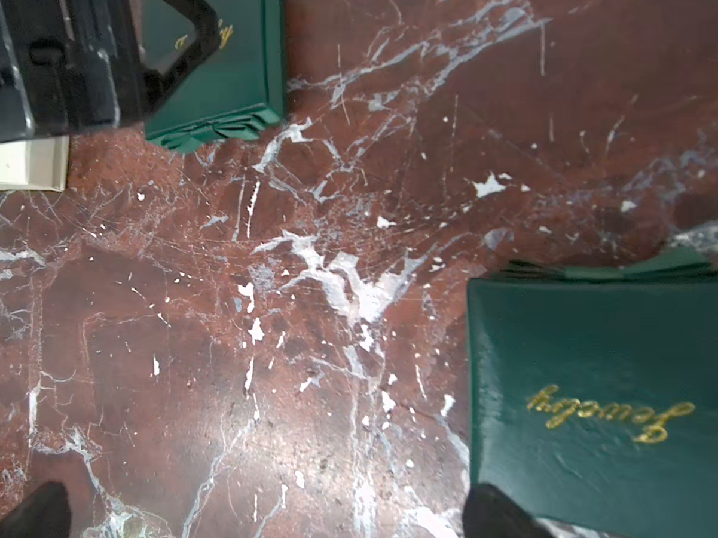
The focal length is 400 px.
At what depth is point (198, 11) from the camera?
164 mm

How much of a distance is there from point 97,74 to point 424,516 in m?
0.23

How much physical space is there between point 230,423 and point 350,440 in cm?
7.6

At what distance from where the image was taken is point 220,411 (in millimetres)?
243

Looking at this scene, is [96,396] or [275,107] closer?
[275,107]

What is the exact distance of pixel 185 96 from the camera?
21.4cm

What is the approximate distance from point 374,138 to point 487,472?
15.5 cm

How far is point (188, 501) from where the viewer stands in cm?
24.7

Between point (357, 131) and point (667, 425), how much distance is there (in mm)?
169

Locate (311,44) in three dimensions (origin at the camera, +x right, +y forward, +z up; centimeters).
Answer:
(-3.0, 23.5, 12.2)

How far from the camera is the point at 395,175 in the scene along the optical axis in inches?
8.79

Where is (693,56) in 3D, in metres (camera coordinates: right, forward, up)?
(0.128, 0.198, 0.079)

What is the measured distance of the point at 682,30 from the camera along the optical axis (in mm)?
199

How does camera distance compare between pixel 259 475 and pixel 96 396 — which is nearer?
pixel 259 475

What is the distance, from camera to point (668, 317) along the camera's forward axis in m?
0.16

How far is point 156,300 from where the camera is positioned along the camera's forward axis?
0.843 ft

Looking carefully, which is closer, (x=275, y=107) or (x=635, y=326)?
(x=635, y=326)
